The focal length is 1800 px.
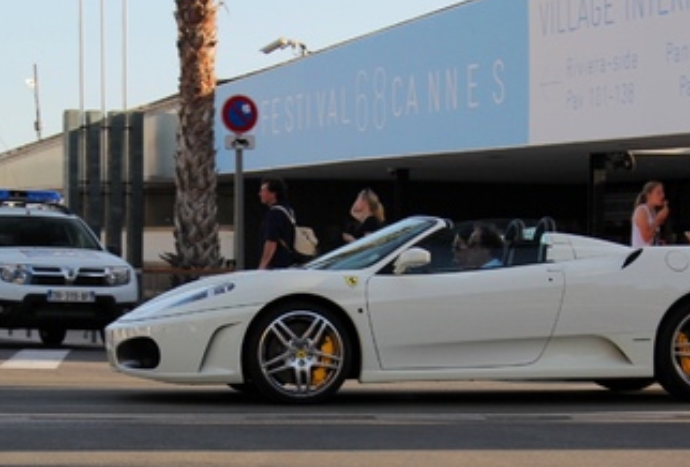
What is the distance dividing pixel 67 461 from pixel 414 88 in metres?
20.0

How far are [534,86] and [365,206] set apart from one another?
717 cm

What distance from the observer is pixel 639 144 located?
80.3ft

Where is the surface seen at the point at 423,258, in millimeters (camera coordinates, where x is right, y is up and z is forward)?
(542, -171, 12486)

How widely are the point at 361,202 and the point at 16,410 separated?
7.14 metres

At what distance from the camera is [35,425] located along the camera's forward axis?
10869 millimetres

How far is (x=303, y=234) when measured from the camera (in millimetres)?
22030

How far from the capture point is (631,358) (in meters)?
12.7

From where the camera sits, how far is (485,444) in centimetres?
1024

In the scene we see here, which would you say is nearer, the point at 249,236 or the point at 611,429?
the point at 611,429

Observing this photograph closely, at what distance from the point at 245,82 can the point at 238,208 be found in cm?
1666

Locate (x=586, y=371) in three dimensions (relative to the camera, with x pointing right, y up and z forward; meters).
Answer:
(1.69, -0.97, 12.62)

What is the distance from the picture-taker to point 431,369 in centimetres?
1249

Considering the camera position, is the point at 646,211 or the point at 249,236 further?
the point at 249,236

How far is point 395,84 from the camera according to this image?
2956cm

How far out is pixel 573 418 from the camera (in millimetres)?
11676

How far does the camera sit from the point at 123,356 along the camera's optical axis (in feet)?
41.0

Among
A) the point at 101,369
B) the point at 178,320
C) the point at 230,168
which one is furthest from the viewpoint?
the point at 230,168

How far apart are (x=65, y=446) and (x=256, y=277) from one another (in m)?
2.71

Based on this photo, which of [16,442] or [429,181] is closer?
[16,442]

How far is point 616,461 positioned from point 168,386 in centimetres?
549

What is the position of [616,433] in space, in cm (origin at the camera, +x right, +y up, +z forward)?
(163, -121, 1085)

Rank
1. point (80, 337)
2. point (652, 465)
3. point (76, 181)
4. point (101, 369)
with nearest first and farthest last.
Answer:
point (652, 465) < point (101, 369) < point (80, 337) < point (76, 181)
